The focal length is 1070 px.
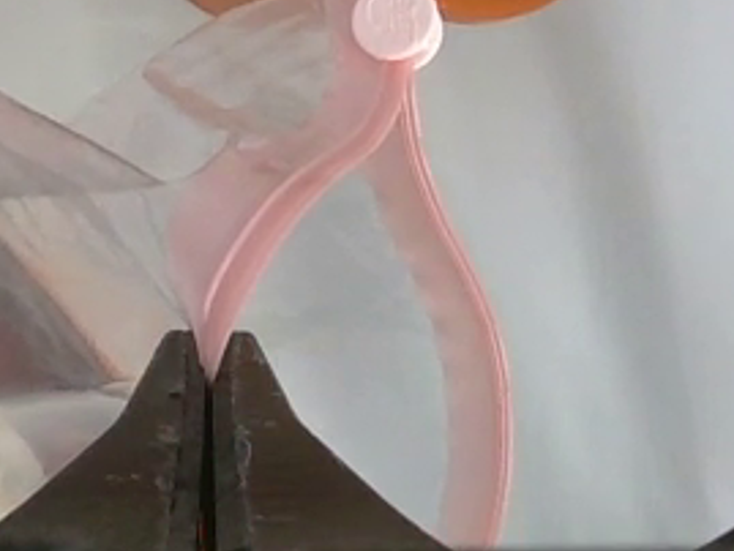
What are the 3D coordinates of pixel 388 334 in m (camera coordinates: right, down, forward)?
(0.008, 0.028, 0.553)

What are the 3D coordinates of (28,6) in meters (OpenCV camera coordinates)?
(-0.148, -0.118, 0.439)

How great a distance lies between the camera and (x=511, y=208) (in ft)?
1.945

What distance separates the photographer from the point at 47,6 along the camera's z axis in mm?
444

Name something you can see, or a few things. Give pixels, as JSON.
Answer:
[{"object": "round pink slider", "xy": [394, 20]}]

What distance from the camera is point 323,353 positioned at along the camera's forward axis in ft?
1.743

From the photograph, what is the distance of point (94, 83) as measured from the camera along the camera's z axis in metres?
0.458

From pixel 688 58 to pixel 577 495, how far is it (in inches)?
10.58

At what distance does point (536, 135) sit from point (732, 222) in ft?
0.547

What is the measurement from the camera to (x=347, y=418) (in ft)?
1.775

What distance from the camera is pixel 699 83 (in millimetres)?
671

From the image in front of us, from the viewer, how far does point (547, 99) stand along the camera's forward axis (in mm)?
603

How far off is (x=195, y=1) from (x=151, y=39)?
27 millimetres

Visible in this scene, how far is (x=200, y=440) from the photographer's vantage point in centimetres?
10.5
